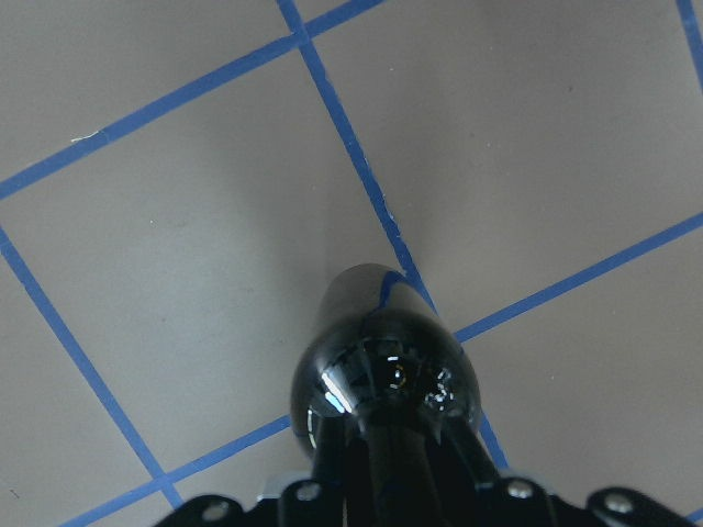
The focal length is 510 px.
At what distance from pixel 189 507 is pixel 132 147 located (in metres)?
0.285

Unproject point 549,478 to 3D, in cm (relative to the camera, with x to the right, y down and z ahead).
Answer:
(15.9, 17.7, 41.7)

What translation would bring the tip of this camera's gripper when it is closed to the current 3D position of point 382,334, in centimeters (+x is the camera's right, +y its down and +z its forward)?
(-0.2, -3.2, 2.7)

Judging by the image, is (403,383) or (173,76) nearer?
(403,383)

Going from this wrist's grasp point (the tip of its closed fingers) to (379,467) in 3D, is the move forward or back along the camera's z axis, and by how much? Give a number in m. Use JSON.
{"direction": "back", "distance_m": 0.030}

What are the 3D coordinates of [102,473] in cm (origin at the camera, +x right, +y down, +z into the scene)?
(-19.3, 16.1, 38.6)

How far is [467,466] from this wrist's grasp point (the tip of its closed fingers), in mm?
37

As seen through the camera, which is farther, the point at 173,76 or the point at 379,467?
the point at 173,76

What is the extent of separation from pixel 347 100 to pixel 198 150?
0.105m

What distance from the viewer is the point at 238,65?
32.9cm

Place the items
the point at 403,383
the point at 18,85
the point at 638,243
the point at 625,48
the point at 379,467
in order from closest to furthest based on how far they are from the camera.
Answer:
1. the point at 379,467
2. the point at 403,383
3. the point at 18,85
4. the point at 625,48
5. the point at 638,243

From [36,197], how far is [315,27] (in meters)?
0.216

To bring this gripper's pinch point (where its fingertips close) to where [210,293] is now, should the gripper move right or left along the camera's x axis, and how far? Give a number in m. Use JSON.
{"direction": "left", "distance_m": 0.116}

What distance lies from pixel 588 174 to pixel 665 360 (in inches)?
6.53

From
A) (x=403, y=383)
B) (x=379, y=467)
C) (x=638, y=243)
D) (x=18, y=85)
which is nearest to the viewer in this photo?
(x=379, y=467)

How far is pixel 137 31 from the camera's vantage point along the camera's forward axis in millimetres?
320

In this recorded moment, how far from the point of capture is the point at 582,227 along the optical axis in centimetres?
37.1

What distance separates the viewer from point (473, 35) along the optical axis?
33.6cm

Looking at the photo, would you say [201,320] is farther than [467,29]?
Yes

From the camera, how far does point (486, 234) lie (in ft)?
1.202

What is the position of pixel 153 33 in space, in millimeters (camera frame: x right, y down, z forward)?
(-128, -145, 321)

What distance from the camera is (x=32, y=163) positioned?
0.333 meters

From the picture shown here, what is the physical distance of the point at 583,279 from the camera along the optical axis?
1.247ft

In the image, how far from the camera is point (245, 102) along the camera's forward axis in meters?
0.334

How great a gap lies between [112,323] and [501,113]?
1.014 feet

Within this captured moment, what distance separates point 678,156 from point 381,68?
0.223 m

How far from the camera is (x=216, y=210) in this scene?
0.348m
